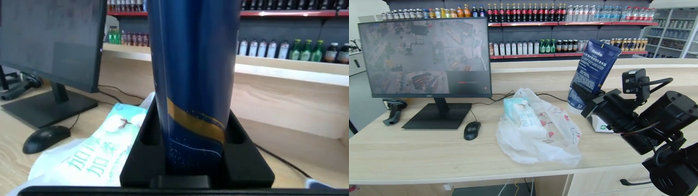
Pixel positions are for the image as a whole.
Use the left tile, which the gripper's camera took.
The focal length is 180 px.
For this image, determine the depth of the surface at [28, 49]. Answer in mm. Approximately 525 mm.
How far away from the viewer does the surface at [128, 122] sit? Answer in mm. That's 325 mm.
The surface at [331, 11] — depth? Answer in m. Close to 1.374 m.
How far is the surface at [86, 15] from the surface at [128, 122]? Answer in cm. I'd say 26.1 cm.
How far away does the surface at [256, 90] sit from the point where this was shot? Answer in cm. Close to 47.6 cm.
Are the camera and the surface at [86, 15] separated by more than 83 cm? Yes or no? No
